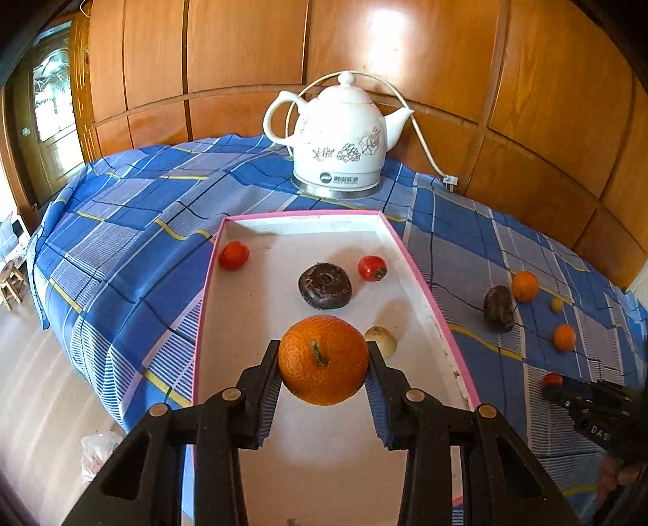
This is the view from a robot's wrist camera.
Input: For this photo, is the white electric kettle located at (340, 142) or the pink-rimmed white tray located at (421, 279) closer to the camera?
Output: the pink-rimmed white tray
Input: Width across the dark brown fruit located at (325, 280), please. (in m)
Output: about 0.043 metres
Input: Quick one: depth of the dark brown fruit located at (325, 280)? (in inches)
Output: about 8.3 inches
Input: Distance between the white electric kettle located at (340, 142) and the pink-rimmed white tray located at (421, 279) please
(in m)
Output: about 0.218 metres
